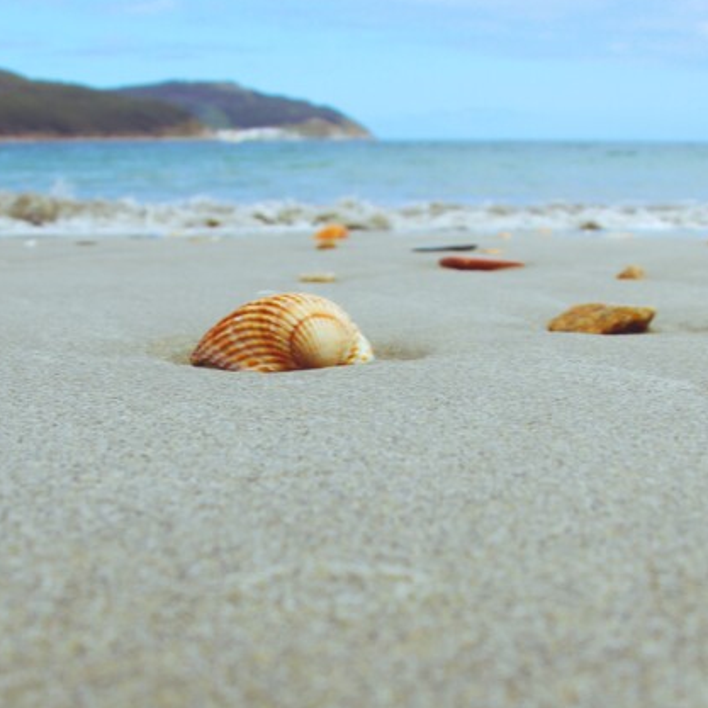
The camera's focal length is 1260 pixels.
object length the small pebble at pixel x=603, y=320: 1.2 in
